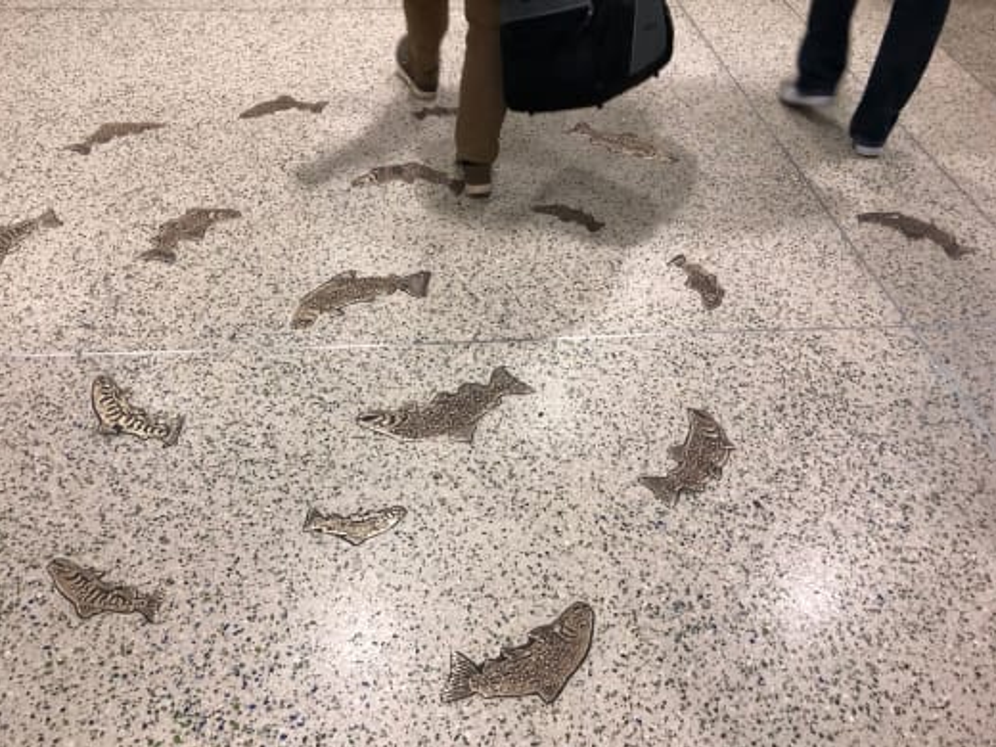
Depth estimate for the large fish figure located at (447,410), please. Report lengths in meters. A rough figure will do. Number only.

2.05

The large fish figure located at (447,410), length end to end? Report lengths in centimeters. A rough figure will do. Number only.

38

